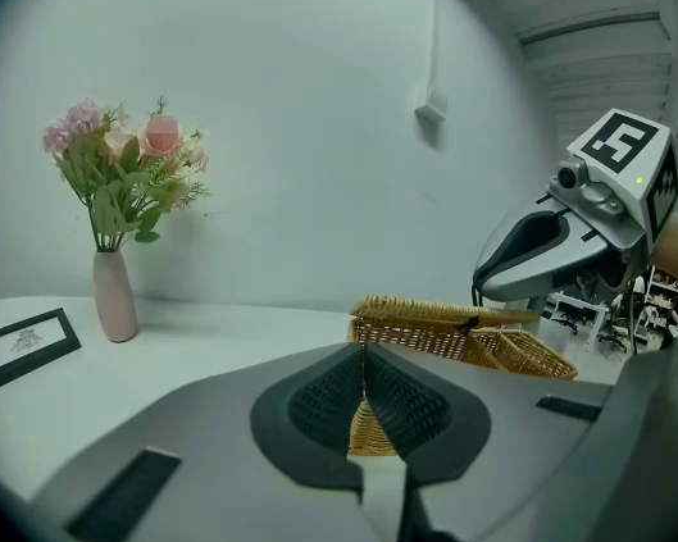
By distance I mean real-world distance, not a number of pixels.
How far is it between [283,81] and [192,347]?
0.511 meters

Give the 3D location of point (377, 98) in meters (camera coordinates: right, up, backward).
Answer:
(0.084, 0.423, -0.361)

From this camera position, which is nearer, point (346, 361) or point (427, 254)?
point (346, 361)

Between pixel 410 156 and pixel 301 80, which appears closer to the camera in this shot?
pixel 301 80

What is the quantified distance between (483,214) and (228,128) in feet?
2.887

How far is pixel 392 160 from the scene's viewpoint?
16.90 inches

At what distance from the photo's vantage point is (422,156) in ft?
1.498

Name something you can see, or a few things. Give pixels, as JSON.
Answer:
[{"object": "open basket", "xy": [535, 356]}]

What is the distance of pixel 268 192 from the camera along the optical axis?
35.8 centimetres

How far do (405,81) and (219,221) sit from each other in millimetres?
585

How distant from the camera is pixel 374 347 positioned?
0.104 meters

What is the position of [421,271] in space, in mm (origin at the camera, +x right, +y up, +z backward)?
(257, -3, -577)

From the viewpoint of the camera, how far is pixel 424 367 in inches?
3.12

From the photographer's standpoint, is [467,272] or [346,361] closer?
[346,361]

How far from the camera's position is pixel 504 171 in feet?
2.075

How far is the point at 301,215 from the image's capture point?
397mm

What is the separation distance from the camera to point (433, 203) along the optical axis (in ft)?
1.702

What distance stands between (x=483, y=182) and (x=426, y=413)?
0.851m
